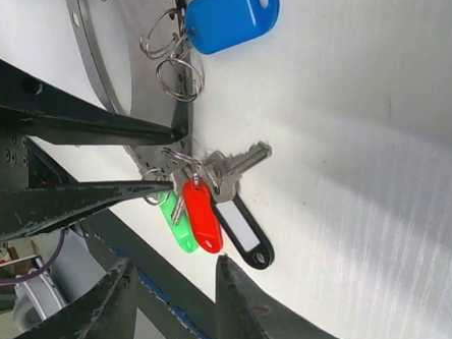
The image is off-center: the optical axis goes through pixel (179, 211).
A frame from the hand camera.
**In cm, how far is the blue tag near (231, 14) from the fingertips along x, y and z, given camera axes x right, y down, z forward? Positive values mean it lies in that axis's positive direction from the fingertips.**
(2.0, -8.9, 1.0)

**vector from the fingertips to the silver key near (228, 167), camera axes (x right, y down, z forward), in cm?**
(2.5, -3.9, 6.3)

